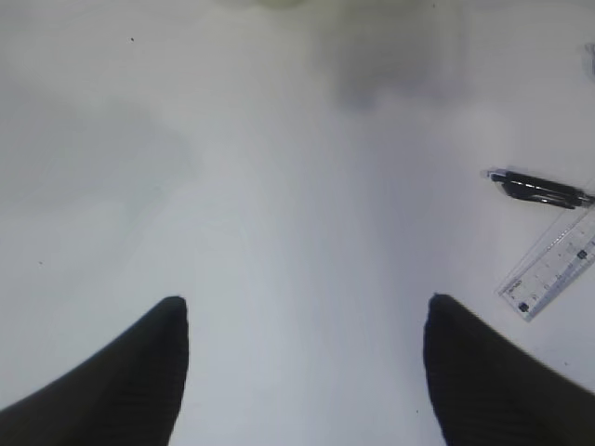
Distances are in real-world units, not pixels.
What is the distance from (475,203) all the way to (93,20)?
27.3cm

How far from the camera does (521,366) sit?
8.3 cm

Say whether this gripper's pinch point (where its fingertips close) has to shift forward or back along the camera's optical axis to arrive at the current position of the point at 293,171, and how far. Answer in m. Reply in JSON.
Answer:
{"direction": "forward", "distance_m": 0.180}

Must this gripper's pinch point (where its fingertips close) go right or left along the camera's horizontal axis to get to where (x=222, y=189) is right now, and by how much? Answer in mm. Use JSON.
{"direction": "left", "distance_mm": 52}

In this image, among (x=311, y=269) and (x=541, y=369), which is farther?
(x=311, y=269)

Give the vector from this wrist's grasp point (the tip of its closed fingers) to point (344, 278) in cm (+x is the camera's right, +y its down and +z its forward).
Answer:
(2.9, 1.5, 18.5)

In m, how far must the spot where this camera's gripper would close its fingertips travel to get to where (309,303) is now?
0.189

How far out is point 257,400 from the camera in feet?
1.018

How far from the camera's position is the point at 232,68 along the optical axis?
0.297 m

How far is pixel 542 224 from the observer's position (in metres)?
0.302

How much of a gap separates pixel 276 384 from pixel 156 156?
0.172m

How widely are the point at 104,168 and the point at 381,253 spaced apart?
7.50 inches

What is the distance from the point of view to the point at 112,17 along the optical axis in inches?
11.60

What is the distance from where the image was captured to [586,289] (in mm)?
305

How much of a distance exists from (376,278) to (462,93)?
13.2cm

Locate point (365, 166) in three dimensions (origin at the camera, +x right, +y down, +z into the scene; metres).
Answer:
(0.045, -0.027, 0.300)

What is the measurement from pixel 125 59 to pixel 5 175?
0.109 metres

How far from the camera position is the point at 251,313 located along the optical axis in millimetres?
307

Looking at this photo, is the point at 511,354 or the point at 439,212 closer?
the point at 511,354

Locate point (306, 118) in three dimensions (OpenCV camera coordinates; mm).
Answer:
(6, -59, 298)

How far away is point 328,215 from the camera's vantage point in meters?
0.302

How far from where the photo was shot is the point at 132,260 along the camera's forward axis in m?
0.305

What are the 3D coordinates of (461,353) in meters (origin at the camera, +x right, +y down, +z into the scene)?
(0.034, 0.030, 0.095)

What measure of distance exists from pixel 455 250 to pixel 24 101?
0.297m
